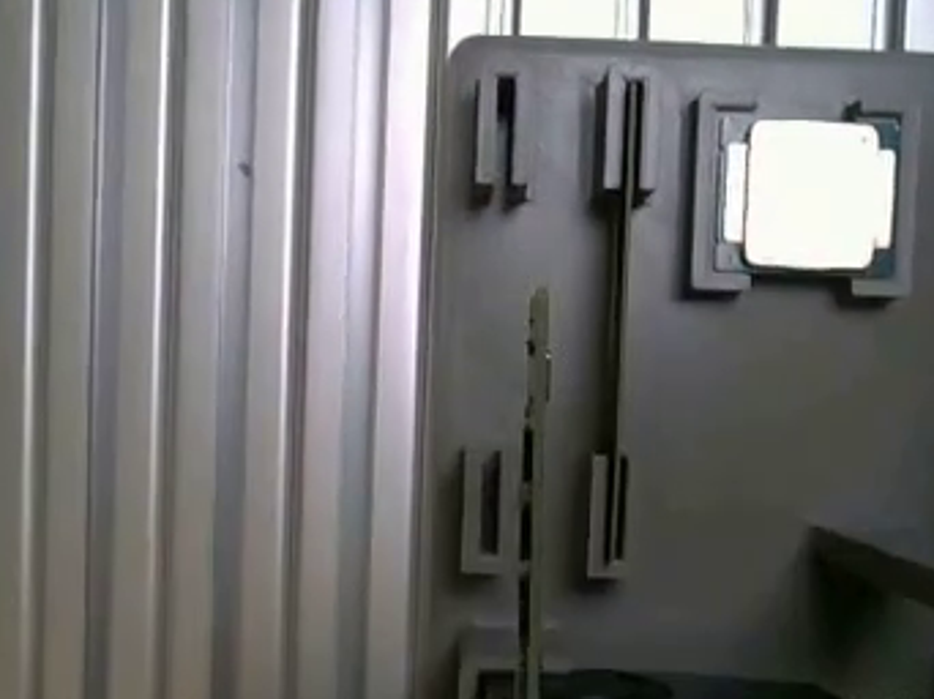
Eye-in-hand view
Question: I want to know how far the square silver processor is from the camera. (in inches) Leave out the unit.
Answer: 12.2

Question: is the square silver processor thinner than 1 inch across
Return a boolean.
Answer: False

